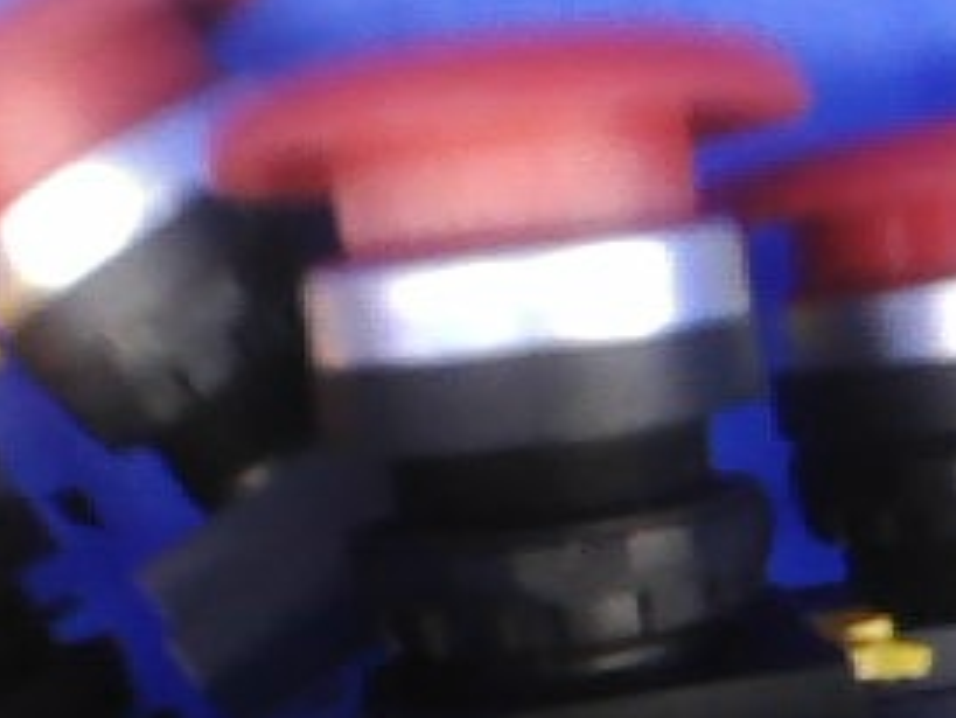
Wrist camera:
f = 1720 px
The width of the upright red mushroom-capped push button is 0.4 inches.
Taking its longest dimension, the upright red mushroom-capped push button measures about 1.4 inches.
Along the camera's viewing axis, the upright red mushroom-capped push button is 3.9 inches out.
